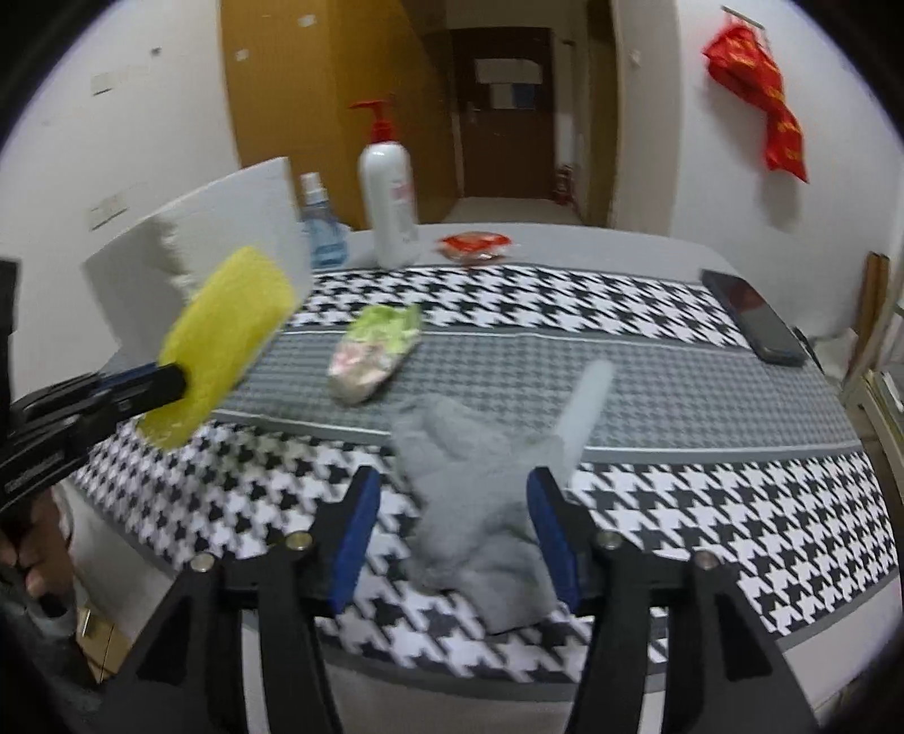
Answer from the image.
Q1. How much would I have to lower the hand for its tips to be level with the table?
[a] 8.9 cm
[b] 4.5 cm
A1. [b] 4.5 cm

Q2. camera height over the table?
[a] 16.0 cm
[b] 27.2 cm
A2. [a] 16.0 cm

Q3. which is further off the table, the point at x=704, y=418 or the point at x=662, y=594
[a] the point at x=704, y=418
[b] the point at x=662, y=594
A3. [b] the point at x=662, y=594

